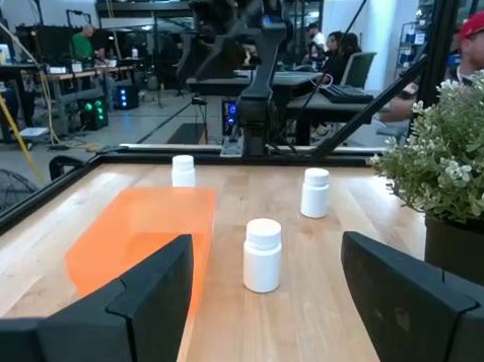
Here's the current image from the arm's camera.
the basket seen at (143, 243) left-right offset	left 13.4 cm
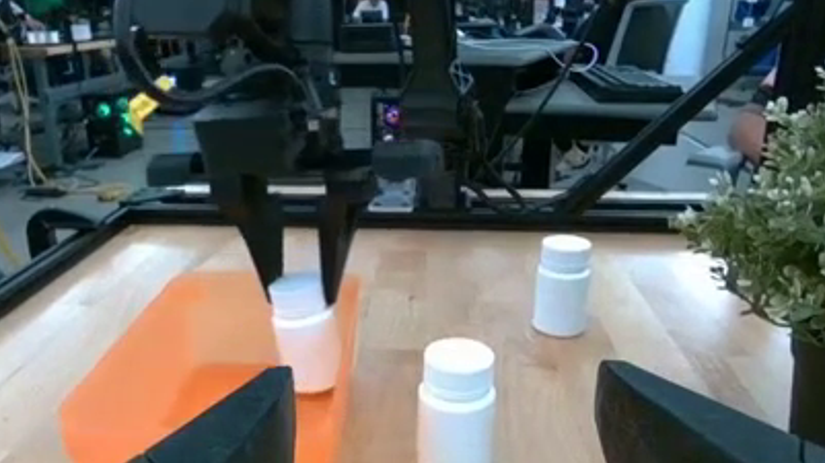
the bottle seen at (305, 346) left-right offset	left 5.6 cm
